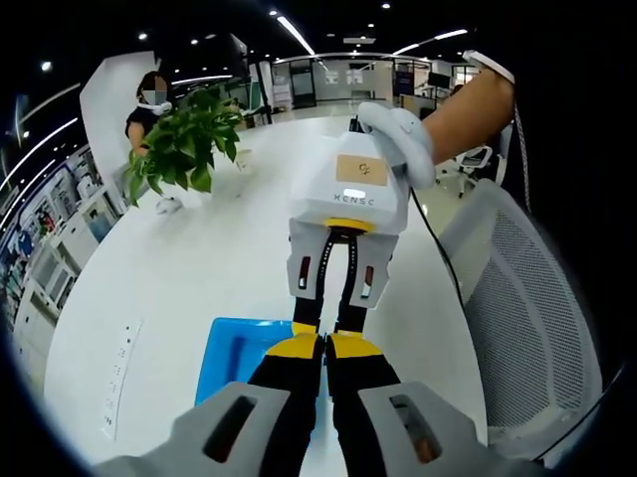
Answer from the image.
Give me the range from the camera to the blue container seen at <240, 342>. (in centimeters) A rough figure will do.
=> 26 centimeters.
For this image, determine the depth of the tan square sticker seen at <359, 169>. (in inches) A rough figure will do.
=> 4 inches.
